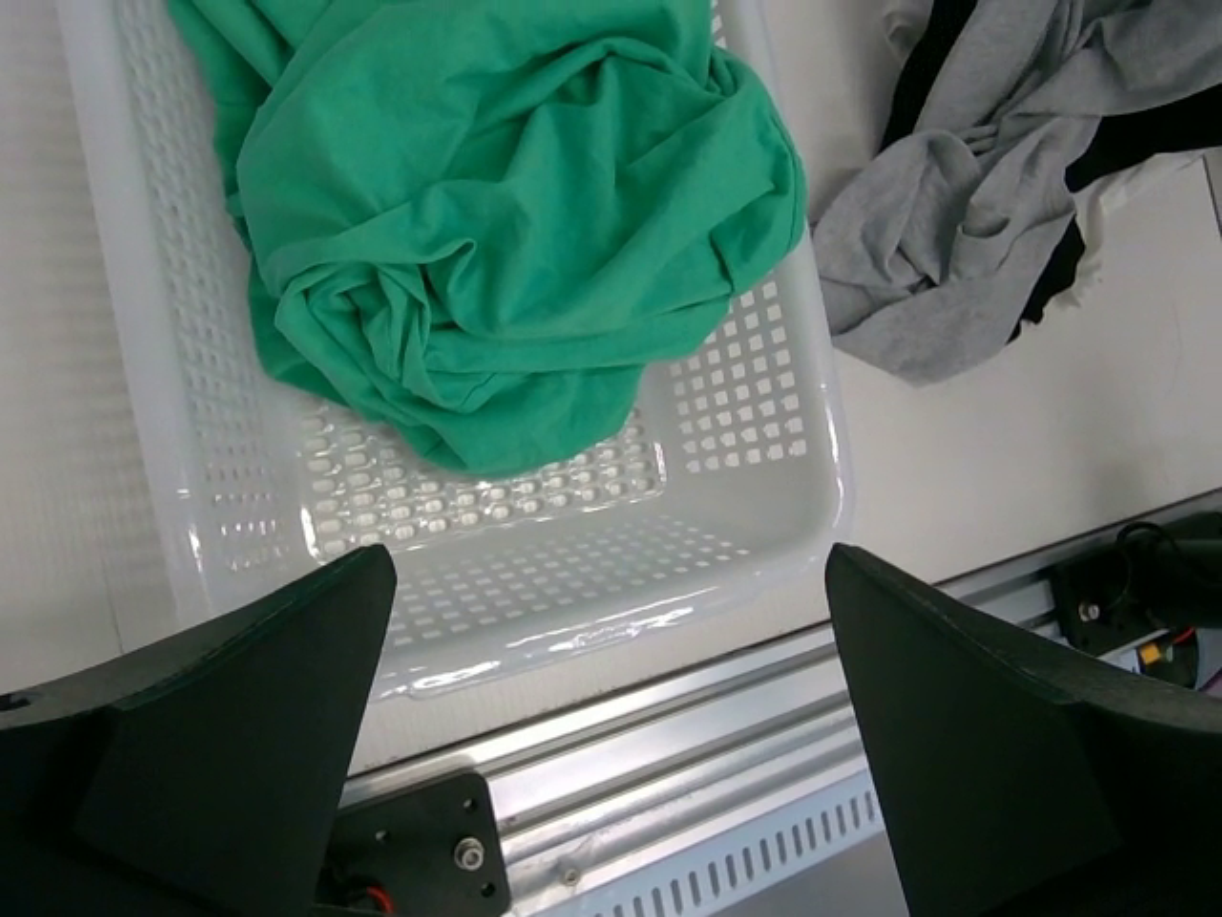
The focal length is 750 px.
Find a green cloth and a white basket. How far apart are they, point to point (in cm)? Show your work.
Green cloth: at (503, 205), depth ≈ 27.5 cm
White basket: at (718, 491), depth ≈ 37.8 cm
Difference in the image plane ≈ 14.3 cm
Depth difference = 37.8 − 27.5 = 10.3 cm
Straight-line distance = √(difference in the image plane² + depth difference²) = √(14.3² + 10.3²) = 17.6 cm
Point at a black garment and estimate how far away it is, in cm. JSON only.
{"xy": [1186, 125], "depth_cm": 50.0}
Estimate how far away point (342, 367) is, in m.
0.297
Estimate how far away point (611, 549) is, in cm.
34.3
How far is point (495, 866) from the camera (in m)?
0.351
